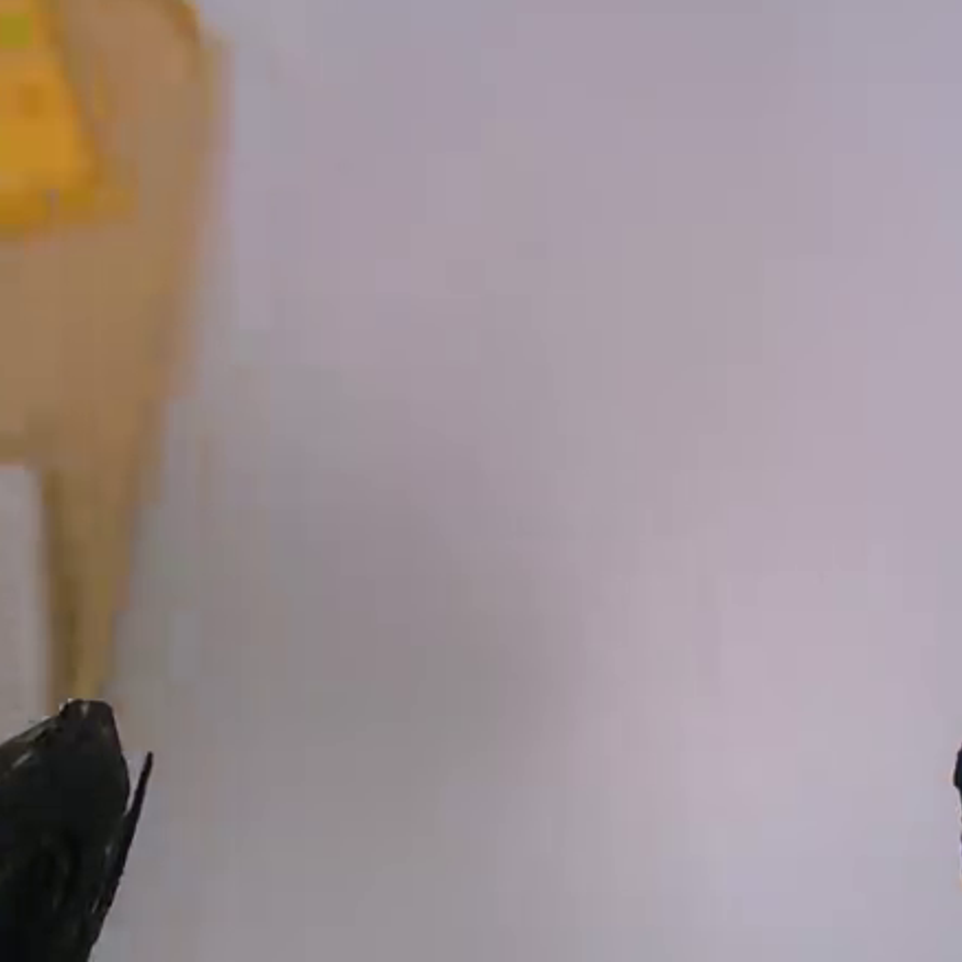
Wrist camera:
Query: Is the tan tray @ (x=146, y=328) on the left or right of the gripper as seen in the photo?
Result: Left
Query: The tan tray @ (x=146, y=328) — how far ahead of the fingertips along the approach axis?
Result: 149 millimetres
